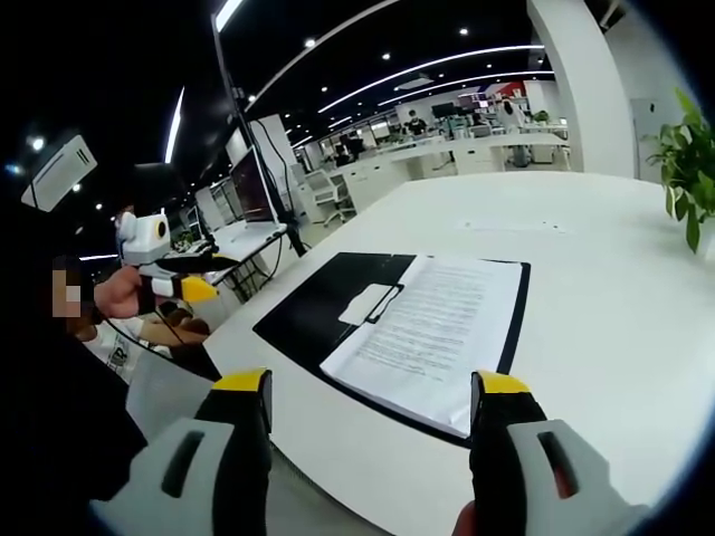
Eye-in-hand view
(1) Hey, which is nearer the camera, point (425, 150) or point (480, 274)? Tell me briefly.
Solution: The nearer to the camera, of point (425, 150) and point (480, 274), is point (480, 274).
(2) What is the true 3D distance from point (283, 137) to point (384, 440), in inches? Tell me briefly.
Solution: The 3D distance between point (283, 137) and point (384, 440) comes to 207.8 inches.
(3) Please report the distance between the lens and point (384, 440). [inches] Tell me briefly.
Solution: The range from the camera to point (384, 440) is 8.1 inches.
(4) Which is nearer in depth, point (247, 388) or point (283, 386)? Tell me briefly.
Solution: Comparing point (247, 388) with point (283, 386), the nearer to the camera is point (247, 388).
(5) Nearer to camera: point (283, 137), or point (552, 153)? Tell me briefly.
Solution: Checking point (283, 137) against point (552, 153), the one with less depth is point (552, 153).
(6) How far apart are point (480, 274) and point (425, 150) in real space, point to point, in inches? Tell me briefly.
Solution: Between point (480, 274) and point (425, 150), the distance is 104.0 inches.
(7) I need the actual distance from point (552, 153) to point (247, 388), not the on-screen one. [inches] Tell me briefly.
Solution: In the real scene, point (552, 153) and point (247, 388) are separated by 208.8 inches, point to point.
